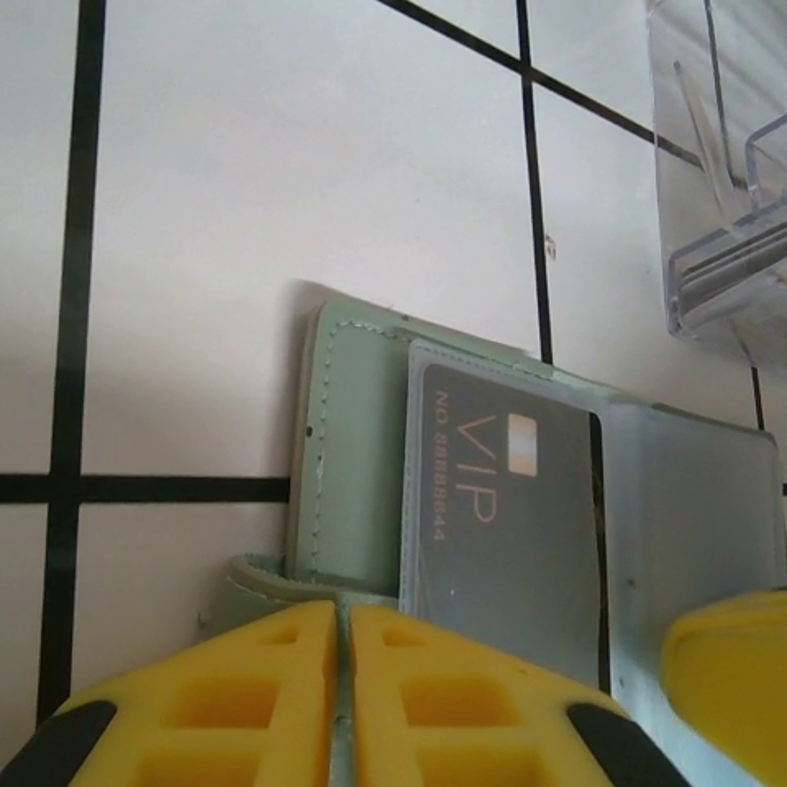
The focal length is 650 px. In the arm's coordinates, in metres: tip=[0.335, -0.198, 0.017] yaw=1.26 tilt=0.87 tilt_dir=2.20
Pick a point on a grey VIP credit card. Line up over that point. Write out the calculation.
Grey VIP credit card: at (499, 509)
Going straight down, the gripper lands at: (305, 625)
Error right in the image ≈ 0.034 m
Error up in the image ≈ 0.018 m
Image right, in the arm's axes = (cos(yaw), sin(yaw)) = (cos(1.26), sin(1.26)) = (0.306, 0.952)
Image up, in the arm's axes = (-sin(yaw), cos(yaw)) = (-0.952, 0.306)
Move = error right × image right + error up × image up = 0.034 × (0.306, 0.952) + 0.018 × (-0.952, 0.306) = (-0.007, 0.038) m
Goal = tip + move = (0.335, -0.198) + (-0.007, 0.038) = (0.328, -0.160) m
Length of the move = √((-0.007)² + 0.038²) = 0.039 m
Lined up before moving (within 0.02 m)? 0.039 ≥ 0.02, so no
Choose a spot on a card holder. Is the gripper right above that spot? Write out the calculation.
Card holder: at (351, 443)
Going straight down, the gripper lands at: (305, 625)
Error right in the image ≈ 0.003 m
Error up in the image ≈ 0.028 m
Image right, in the arm's axes = (cos(yaw), sin(yaw)) = (cos(1.26), sin(1.26)) = (0.306, 0.952)
Image up, in the arm's axes = (-sin(yaw), cos(yaw)) = (-0.952, 0.306)
Move = error right × image right + error up × image up = 0.003 × (0.306, 0.952) + 0.028 × (-0.952, 0.306) = (-0.026, 0.011) m
Goal = tip + move = (0.335, -0.198) + (-0.026, 0.011) = (0.309, -0.187) m
Length of the move = √((-0.026)² + 0.011²) = 0.028 m
Lined up (within 0.02 m)? 0.028 ≥ 0.02, so no
